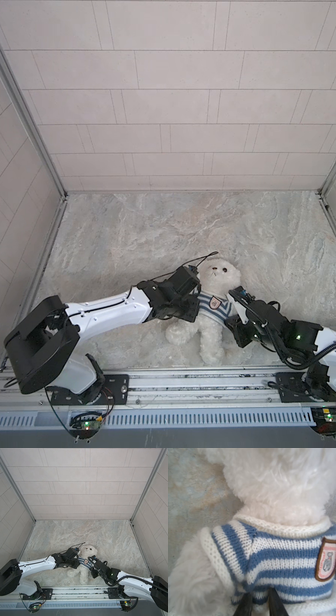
Is it an upward or downward move in the gripper's image to point at the shirt @ 275,558?
Up.
To center the gripper on the shirt @ 275,558, go left or right?
Right.
